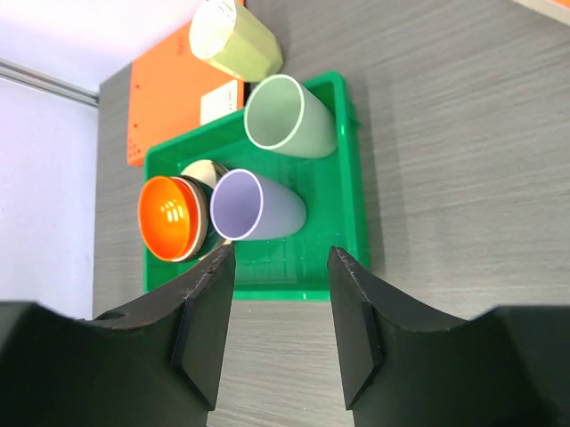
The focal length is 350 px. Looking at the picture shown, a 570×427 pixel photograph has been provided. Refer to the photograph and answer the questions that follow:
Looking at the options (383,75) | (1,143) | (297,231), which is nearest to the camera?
(383,75)

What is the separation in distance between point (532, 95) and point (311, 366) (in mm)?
374

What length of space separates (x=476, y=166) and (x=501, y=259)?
0.301ft

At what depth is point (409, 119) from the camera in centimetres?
38.4

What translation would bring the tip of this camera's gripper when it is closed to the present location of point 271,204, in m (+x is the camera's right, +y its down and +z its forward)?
(-0.013, -0.027, 0.222)

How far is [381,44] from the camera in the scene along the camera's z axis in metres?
0.41

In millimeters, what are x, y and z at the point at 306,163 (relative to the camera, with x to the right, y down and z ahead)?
(27, -66, 460)

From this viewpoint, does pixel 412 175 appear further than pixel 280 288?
No

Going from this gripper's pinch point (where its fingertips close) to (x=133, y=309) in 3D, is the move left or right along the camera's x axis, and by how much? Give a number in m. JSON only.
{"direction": "left", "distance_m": 0.032}

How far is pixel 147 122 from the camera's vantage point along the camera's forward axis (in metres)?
0.67

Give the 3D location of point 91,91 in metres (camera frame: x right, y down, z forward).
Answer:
(-0.488, -0.305, 0.864)

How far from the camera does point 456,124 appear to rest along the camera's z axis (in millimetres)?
355

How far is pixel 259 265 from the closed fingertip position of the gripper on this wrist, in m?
0.35

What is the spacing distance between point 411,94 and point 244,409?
463 millimetres

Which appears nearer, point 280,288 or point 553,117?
point 553,117

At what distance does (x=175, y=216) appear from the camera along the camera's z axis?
1.566ft

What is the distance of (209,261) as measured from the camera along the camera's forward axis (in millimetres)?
122

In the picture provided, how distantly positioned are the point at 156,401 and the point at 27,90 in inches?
37.31

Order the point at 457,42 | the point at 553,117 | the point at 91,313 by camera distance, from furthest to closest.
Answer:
the point at 91,313 > the point at 457,42 > the point at 553,117

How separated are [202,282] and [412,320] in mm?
58

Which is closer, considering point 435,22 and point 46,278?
point 435,22

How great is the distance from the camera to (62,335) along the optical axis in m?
0.04

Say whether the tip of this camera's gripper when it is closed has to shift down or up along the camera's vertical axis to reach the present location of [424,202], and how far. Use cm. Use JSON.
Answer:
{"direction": "up", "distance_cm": 2.9}

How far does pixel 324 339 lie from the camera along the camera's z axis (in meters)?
0.42

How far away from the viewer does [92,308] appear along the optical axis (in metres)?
0.76

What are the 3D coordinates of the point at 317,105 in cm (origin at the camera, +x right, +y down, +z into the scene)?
(3.2, -11.1, 36.1)

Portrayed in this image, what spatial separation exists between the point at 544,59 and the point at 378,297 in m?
0.35
